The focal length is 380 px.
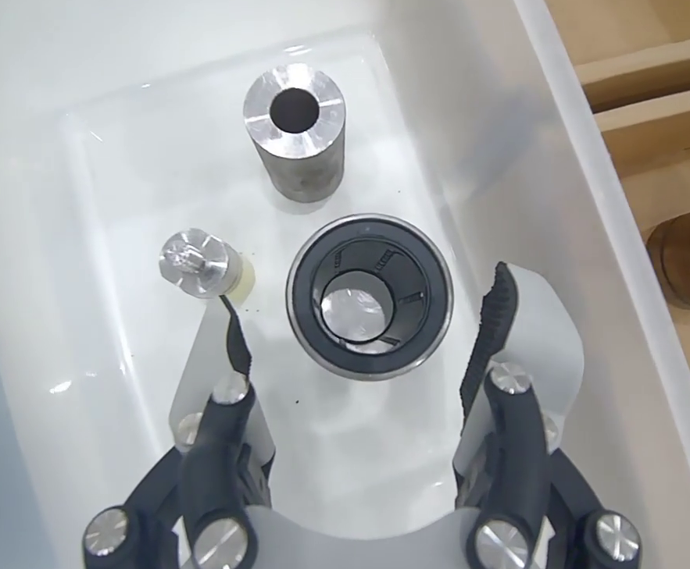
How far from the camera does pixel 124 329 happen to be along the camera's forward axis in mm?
185

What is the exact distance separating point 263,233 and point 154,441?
11.0 cm

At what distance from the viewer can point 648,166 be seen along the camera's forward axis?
0.19m

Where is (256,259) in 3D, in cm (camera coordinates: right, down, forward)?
(-4.4, -1.2, 18.8)

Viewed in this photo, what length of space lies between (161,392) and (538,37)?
20.2 cm

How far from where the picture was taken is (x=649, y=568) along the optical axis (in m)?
0.10

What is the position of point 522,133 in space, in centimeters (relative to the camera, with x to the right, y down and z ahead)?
(5.5, -4.7, 11.2)

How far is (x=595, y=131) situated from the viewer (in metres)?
0.09

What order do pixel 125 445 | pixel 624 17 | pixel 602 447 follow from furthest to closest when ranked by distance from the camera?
pixel 624 17
pixel 125 445
pixel 602 447

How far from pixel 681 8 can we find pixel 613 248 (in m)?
0.24

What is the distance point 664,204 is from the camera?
7.27 inches

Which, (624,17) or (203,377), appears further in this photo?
(624,17)

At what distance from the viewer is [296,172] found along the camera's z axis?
0.15 meters

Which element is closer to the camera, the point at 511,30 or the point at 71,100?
the point at 511,30

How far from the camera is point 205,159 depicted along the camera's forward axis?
0.635 feet

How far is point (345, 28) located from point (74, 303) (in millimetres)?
193

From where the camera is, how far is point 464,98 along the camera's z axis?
0.14 meters

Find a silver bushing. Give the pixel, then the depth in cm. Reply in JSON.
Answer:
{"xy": [294, 133], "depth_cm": 15.2}

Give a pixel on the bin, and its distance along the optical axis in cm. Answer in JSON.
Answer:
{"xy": [579, 127], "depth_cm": 9.2}

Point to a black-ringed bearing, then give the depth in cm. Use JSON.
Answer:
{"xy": [369, 296], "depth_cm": 18.5}
